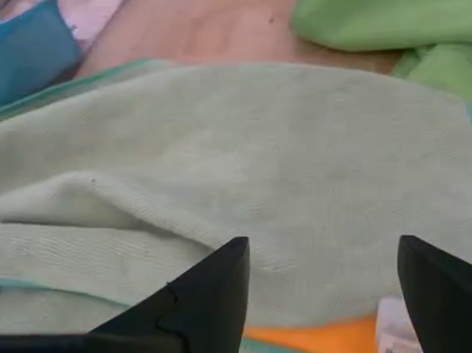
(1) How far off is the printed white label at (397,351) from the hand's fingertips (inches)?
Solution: Roughly 3.7 inches
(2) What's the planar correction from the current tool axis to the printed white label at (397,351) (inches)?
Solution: Right by 1.5 inches, down by 2.9 inches
